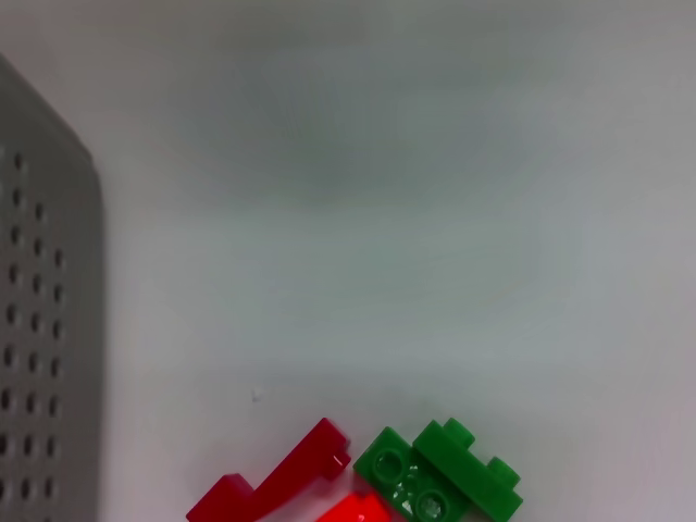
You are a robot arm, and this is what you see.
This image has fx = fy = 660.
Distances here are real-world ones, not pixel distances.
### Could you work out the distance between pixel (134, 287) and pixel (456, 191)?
Somewhere around 11.2 centimetres.

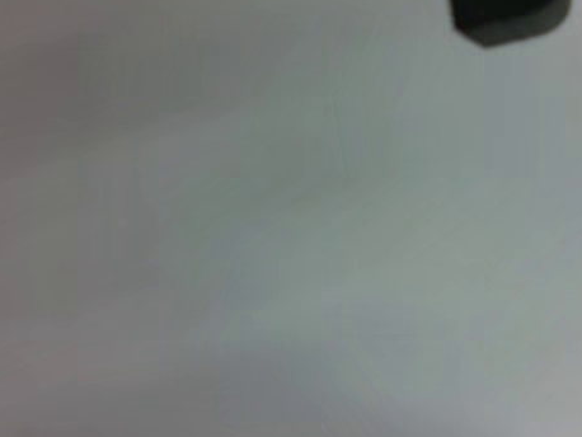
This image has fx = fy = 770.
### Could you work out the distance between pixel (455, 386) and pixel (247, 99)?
Somewhere around 9.9 centimetres.

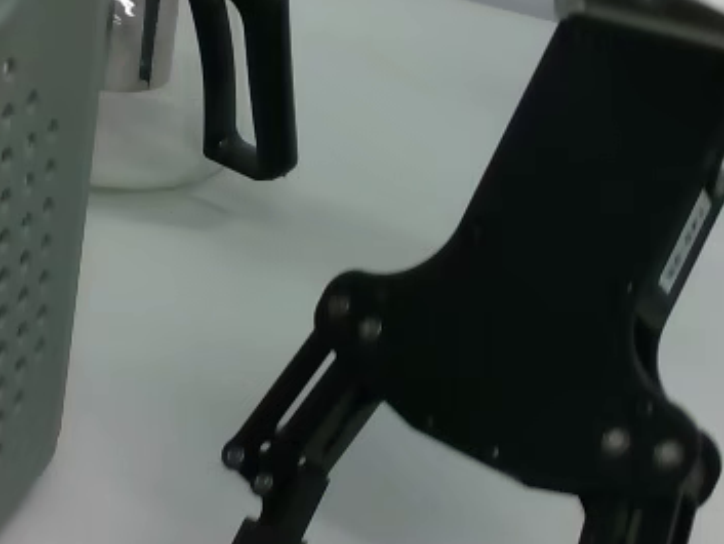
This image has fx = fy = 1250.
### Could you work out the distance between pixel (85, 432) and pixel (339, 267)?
Somewhere around 15.1 centimetres.

